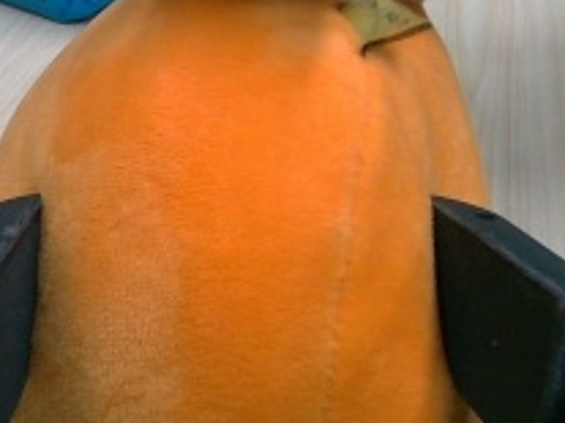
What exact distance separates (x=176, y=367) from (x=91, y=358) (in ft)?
0.039

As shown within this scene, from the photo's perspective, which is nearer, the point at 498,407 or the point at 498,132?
the point at 498,407

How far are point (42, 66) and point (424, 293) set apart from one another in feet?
0.777

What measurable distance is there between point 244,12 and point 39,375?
0.195ft

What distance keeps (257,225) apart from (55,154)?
1.30 inches

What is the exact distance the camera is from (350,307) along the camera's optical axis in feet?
0.255

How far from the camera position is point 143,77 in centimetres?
8.1

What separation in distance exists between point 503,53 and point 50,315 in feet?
0.944

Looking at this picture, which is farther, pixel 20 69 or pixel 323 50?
pixel 20 69

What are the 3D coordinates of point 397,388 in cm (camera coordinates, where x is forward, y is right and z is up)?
(8.1, 1.4, -2.3)

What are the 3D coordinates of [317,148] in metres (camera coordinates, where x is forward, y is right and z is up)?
(0.080, 0.004, 0.008)

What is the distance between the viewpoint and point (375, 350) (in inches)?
3.14

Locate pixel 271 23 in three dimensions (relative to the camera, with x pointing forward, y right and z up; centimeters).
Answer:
(8.5, -0.2, 2.7)

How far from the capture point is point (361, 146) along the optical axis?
8.2cm

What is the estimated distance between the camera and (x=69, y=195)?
8.1 cm

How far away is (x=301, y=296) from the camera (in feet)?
0.247

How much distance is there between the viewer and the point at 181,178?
0.251ft

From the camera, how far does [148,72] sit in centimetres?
8.2

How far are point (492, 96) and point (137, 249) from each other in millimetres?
244

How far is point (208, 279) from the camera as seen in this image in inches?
2.92

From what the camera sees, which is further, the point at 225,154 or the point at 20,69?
the point at 20,69
